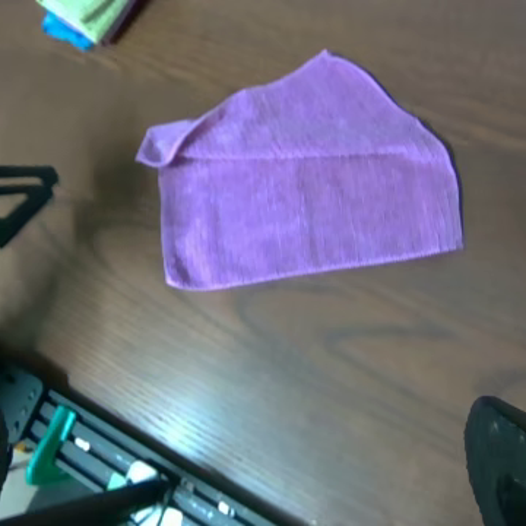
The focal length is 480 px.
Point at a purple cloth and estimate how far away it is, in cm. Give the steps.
Location: (310, 181)
Endpoints: (160, 194), (439, 141)
Size in pixels = sqrt((439 - 160)^2 + (194 - 141)^2) = 284 px
True size: about 29.8 cm
Distance = focal length * true size / size in pixels = 480 * 29.8 / 284 = 50.4 cm
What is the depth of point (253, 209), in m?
0.500
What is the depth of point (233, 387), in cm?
45.6
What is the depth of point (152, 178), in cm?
55.8
